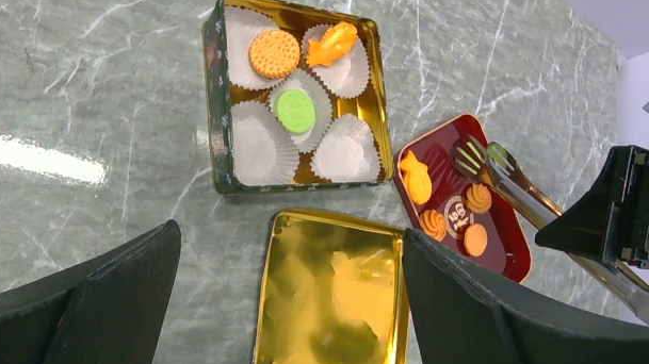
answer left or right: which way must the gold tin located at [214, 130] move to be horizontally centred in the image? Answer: right
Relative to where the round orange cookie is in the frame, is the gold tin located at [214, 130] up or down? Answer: down
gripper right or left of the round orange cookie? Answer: right
